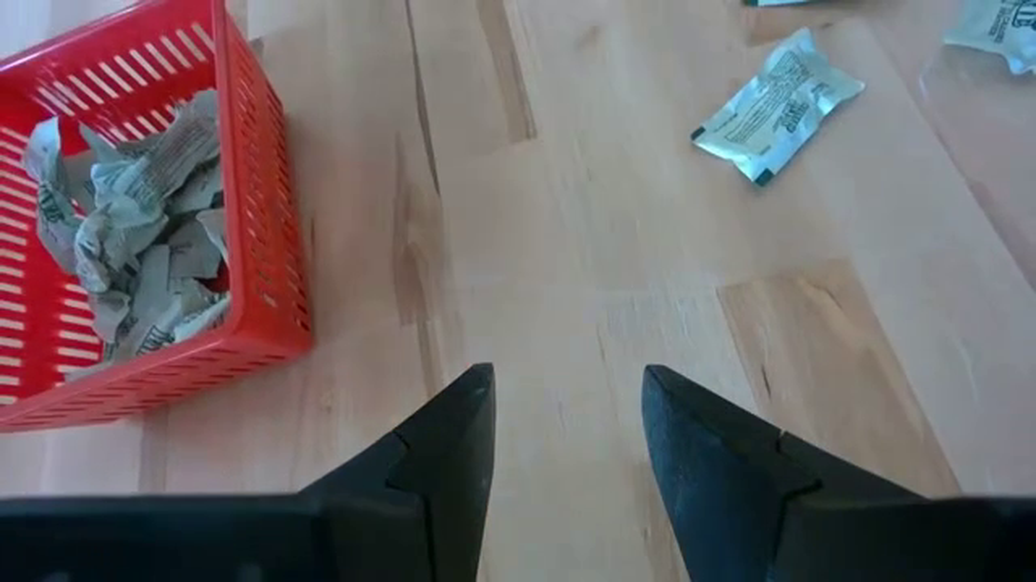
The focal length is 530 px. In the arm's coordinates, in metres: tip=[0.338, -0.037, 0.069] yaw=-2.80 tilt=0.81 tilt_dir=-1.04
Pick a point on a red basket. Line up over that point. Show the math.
Red basket: pixel (106, 78)
Where the gripper would land: (595, 440)
Error right in the picture ~ -0.188 m
Error up in the picture ~ 0.144 m
Picture right, in the arm's axes = (cos(yaw), sin(yaw)) = (cos(-2.80), sin(-2.80)) = (-0.942, -0.335)
Picture up, in the arm's axes = (-sin(yaw), cos(yaw)) = (0.335, -0.942)
Move = error right * picture right + error up * picture up = -0.188 * (-0.942, -0.335) + 0.144 * (0.335, -0.942) = (0.225, -0.073) m
Goal = tip + move = (0.338, -0.037) + (0.225, -0.073) = (0.563, -0.110) m
Distance to move = sqrt(0.225**2 + (-0.073)**2) = 0.237 m
Lined up to begin with (within 0.02 m)? 0.237 >= 0.02, so no
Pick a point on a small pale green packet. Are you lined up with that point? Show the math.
Small pale green packet: pixel (768, 120)
Where the gripper would land: (595, 440)
Error right in the picture ~ 0.069 m
Error up in the picture ~ 0.106 m
Picture right, in the arm's axes = (cos(yaw), sin(yaw)) = (cos(-2.80), sin(-2.80)) = (-0.942, -0.335)
Picture up, in the arm's axes = (-sin(yaw), cos(yaw)) = (0.335, -0.942)
Move = error right * picture right + error up * picture up = 0.069 * (-0.942, -0.335) + 0.106 * (0.335, -0.942) = (-0.029, -0.123) m
Goal = tip + move = (0.338, -0.037) + (-0.029, -0.123) = (0.309, -0.160) m
Distance to move = sqrt((-0.029)**2 + (-0.123)**2) = 0.126 m
Lined up (within 0.02 m)? 0.126 >= 0.02, so no
